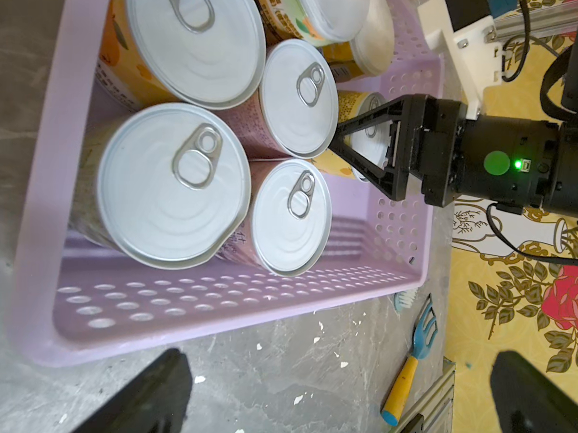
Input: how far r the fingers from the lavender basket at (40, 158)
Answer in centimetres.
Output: About 11 centimeters.
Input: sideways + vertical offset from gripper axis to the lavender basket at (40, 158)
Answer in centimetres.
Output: 9 centimeters to the left; 5 centimeters up.
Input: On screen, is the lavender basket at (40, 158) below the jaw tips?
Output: No.
